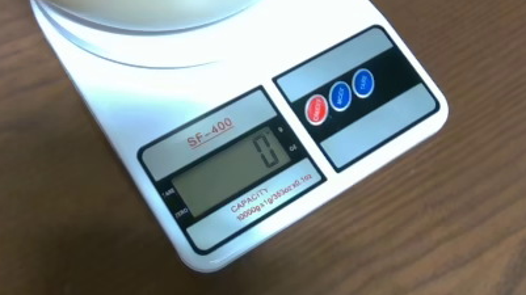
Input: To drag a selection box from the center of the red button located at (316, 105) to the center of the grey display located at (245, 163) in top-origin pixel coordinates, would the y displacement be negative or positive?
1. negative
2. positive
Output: 2.
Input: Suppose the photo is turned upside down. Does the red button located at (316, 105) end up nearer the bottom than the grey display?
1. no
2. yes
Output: 2.
